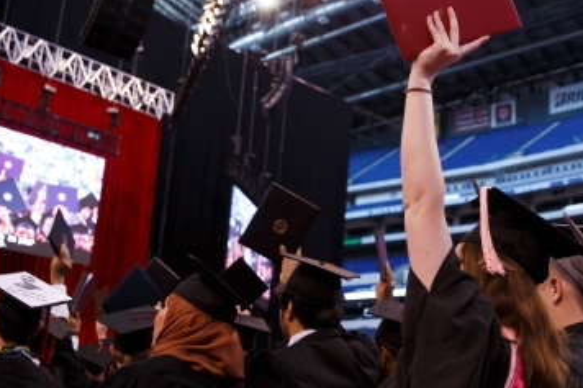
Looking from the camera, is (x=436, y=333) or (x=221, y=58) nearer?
(x=436, y=333)

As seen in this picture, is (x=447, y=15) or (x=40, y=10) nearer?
(x=447, y=15)

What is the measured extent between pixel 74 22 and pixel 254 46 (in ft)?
31.2

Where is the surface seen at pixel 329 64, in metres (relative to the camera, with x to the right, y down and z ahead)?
(1.25, -4.08, 23.88)

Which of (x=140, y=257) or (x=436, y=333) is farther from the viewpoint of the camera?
(x=140, y=257)

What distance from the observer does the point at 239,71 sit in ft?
51.4

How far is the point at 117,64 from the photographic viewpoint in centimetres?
1355

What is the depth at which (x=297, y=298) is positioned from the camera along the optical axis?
114 inches

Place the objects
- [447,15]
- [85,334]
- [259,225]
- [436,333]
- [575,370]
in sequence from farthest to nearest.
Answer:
[85,334]
[259,225]
[575,370]
[447,15]
[436,333]

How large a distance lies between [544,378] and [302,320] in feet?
4.91

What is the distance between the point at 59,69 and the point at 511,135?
21.9 m

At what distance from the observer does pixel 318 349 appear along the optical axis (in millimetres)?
2730

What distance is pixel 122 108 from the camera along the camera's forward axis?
515 inches

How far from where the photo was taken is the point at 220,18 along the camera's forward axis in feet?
38.4

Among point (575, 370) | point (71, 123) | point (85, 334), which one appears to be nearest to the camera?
point (575, 370)

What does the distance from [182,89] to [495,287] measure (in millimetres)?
11424

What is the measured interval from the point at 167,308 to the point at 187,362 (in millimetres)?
212

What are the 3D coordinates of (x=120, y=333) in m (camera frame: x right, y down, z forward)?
(-0.71, 0.60, 3.44)

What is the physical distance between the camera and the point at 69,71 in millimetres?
12269

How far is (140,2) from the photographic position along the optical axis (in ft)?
30.0

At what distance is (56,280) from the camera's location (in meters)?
4.52

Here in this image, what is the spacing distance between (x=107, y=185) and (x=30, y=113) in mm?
1628

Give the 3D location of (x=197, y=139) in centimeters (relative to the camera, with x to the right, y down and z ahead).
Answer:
(-171, -103, 1476)
